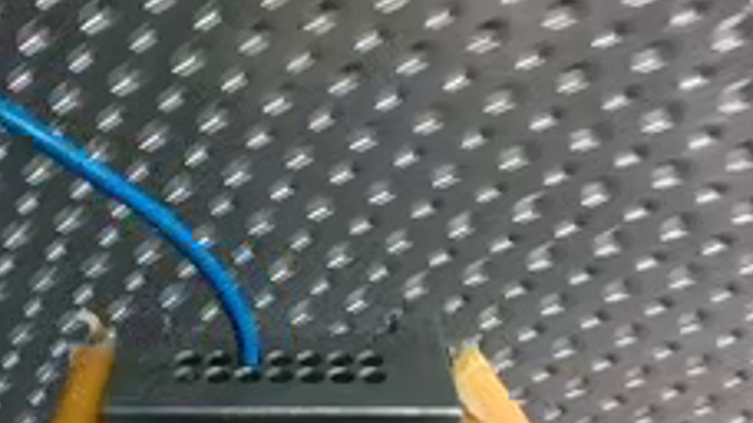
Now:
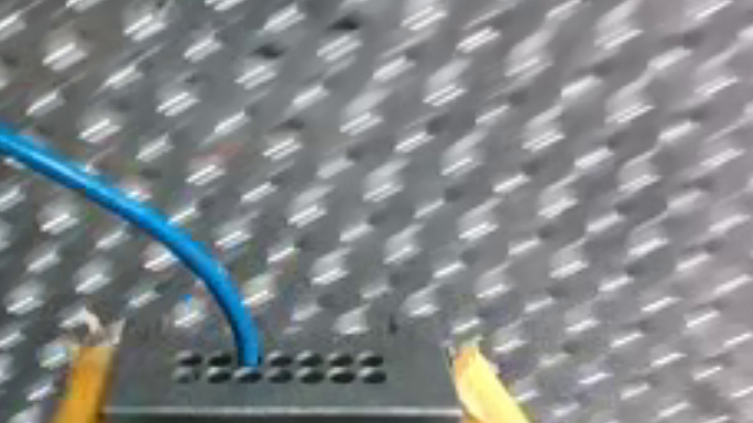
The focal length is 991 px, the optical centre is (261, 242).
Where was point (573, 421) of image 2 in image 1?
out of view
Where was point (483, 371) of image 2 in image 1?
on the gripper
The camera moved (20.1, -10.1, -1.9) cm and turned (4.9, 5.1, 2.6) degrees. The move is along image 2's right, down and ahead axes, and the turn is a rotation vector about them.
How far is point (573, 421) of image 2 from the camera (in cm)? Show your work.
Same point in image 1: out of view, so can't triangulate
Depth by eye ~ 29.3 cm
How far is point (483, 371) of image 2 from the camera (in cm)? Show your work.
Same point in image 1: it moves with the camera, so can't triangulate
Depth by eye ~ 12.7 cm
